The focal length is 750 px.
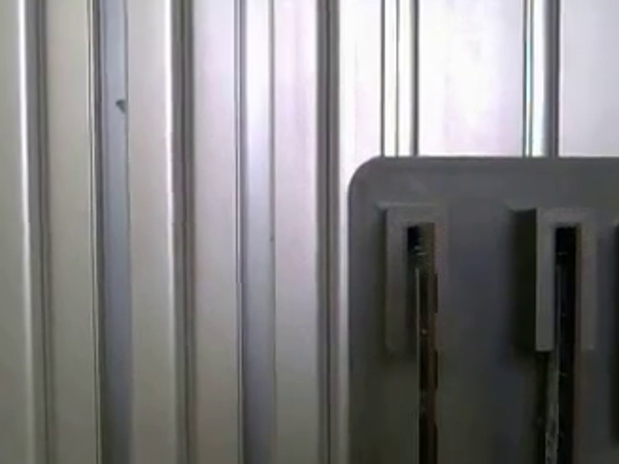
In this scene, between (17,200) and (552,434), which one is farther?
(17,200)

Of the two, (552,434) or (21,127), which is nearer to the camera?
(552,434)

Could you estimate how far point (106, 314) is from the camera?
21.2 centimetres

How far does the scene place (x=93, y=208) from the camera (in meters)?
0.212

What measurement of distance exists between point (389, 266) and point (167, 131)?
72 millimetres

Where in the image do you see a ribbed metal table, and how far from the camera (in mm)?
(50, 208), 213 mm

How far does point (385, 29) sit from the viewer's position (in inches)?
8.25

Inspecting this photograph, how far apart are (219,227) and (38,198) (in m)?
0.051

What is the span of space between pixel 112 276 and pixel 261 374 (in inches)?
1.95

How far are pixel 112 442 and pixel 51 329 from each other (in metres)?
0.036

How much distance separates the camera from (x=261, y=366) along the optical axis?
0.208 m

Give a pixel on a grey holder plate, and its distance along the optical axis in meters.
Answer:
[482, 208], 0.200 meters

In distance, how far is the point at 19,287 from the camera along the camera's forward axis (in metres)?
0.213

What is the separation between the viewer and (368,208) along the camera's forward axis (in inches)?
7.97

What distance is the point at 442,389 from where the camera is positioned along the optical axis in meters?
0.199

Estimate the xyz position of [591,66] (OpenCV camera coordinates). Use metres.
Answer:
(0.079, -0.046, 0.205)

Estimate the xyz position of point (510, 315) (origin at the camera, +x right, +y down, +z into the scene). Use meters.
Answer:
(0.054, 0.023, 0.197)

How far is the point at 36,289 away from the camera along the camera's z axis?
0.697 ft
